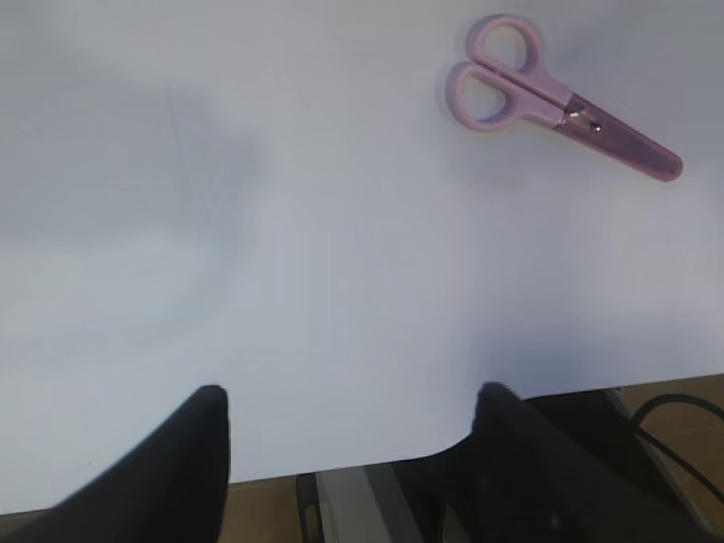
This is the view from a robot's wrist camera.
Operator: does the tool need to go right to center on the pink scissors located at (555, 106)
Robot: Yes
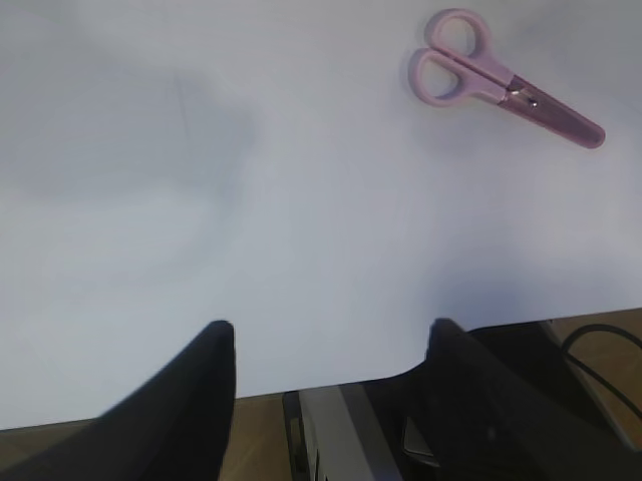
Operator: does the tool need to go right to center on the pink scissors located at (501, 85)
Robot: Yes
